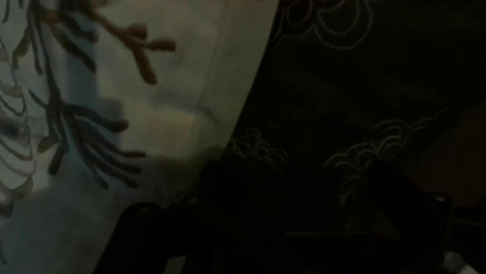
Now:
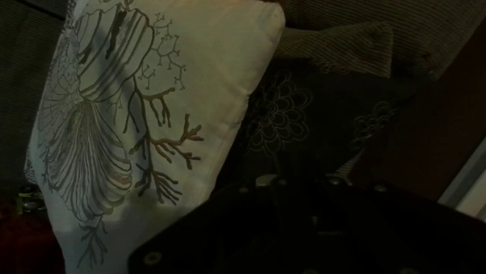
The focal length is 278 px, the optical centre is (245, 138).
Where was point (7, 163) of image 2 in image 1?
out of view
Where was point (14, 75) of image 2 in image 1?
out of view
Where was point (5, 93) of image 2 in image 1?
out of view
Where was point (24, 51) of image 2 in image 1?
out of view
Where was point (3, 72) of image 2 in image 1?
out of view
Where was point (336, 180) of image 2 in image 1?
on the gripper
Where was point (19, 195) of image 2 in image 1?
out of view
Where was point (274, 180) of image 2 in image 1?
on the gripper
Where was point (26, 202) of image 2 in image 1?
out of view
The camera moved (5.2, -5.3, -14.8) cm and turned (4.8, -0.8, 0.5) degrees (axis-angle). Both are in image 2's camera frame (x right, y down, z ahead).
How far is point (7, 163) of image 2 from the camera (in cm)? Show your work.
Same point in image 1: out of view, so can't triangulate
Depth: about 68.8 cm
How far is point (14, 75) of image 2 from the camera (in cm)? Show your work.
Same point in image 1: out of view, so can't triangulate
Depth: about 62.7 cm
